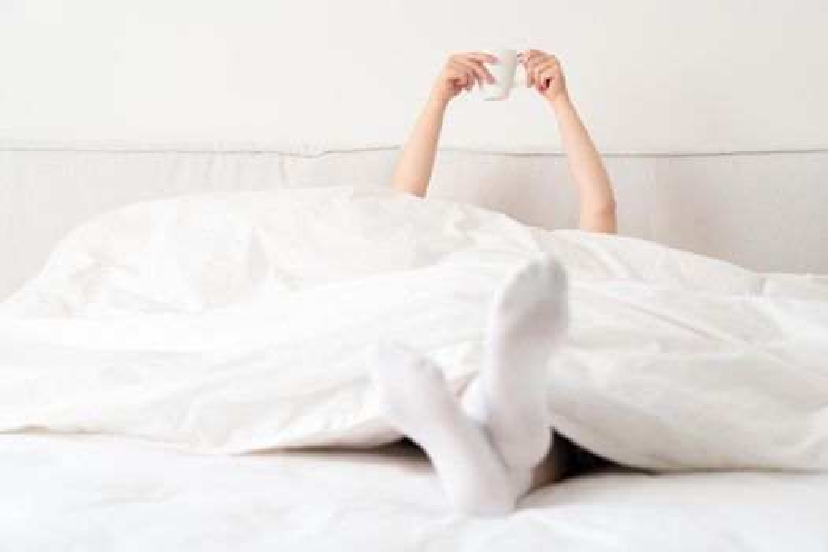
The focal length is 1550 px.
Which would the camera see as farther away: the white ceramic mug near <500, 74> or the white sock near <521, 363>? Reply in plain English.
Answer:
The white ceramic mug, it's more distant.
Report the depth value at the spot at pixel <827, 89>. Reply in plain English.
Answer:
It's about 10.0 feet away.
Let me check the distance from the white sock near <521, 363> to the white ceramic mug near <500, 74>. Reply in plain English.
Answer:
Around 3.6 feet, point to point.
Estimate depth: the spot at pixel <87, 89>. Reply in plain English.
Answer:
Maybe 11.1 feet.
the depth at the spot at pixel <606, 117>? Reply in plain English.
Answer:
The depth is 10.5 feet.
